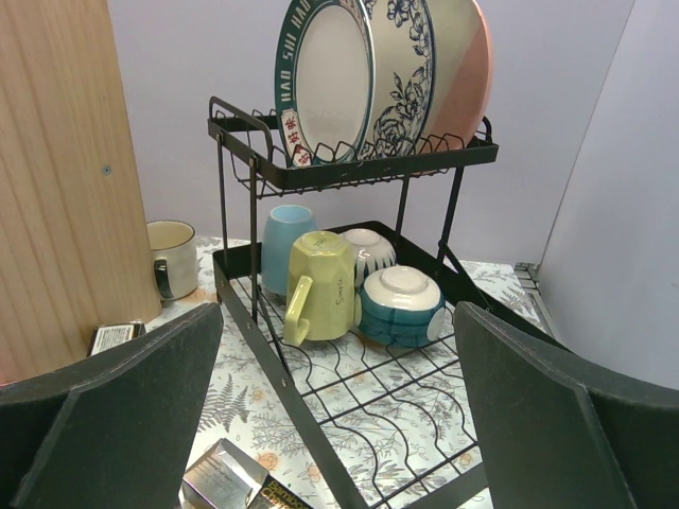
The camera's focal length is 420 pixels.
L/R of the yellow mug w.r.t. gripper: left
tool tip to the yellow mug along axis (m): 0.17
